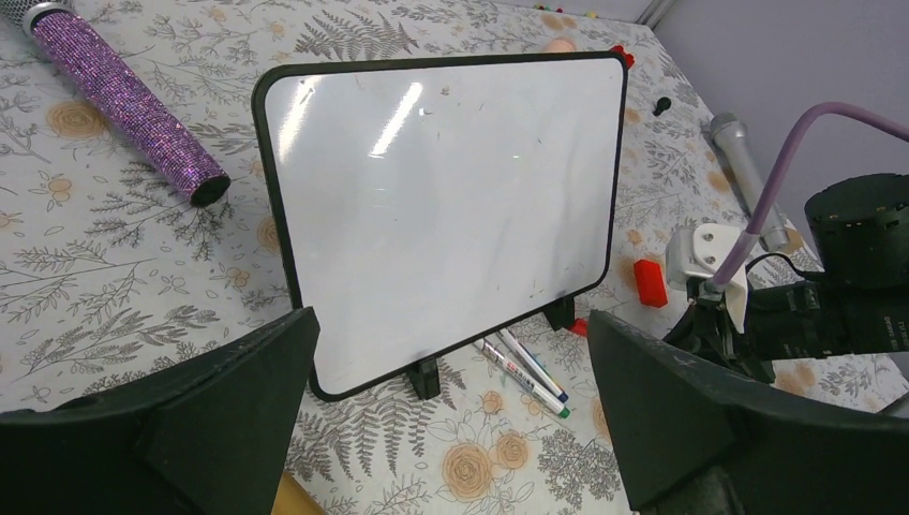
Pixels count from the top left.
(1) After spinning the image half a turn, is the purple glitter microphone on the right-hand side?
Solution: yes
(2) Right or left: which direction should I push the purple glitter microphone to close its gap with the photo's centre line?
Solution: right
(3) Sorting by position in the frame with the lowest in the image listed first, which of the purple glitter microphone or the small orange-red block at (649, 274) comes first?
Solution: the small orange-red block
